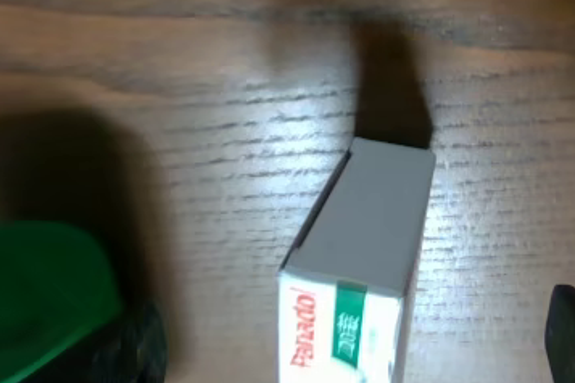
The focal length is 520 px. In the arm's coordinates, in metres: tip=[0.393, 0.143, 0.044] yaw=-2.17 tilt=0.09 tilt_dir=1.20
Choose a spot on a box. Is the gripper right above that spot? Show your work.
Box: pixel (351, 261)
Going straight down, the gripper lands at: (343, 339)
Offset right in the image ≈ 0.001 m
Offset up in the image ≈ 0.013 m
Image right, in the arm's axes = (cos(yaw), sin(yaw)) = (cos(-2.17), sin(-2.17)) = (-0.564, -0.826)
Image up, in the arm's axes = (-sin(yaw), cos(yaw)) = (0.826, -0.564)
Move = offset right × image right + offset up × image up = 0.001 × (-0.564, -0.826) + 0.013 × (0.826, -0.564) = (0.010, -0.008) m
New position = tip + move = (0.393, 0.143) + (0.010, -0.008) = (0.403, 0.135) m
Distance to move = √(0.010² + (-0.008)²) = 0.013 m
Lined up (within 0.02 m)? 0.013 < 0.02, so yes
